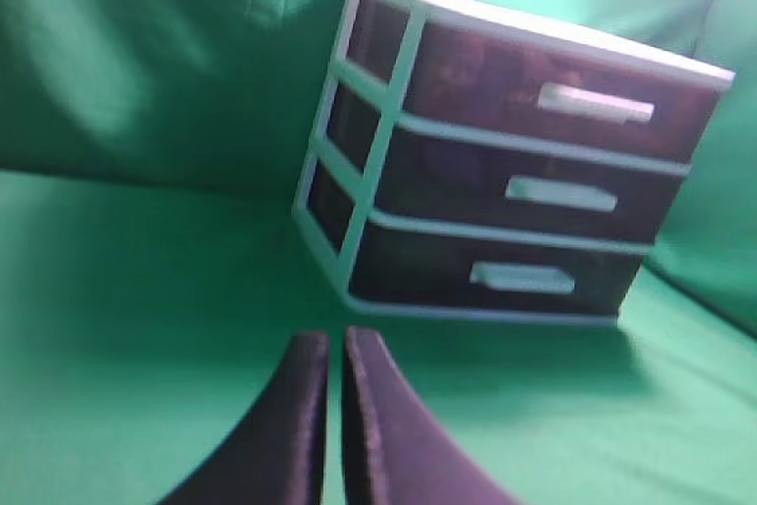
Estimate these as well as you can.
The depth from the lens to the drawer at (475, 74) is 56.5cm.
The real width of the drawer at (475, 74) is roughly 7.8cm.
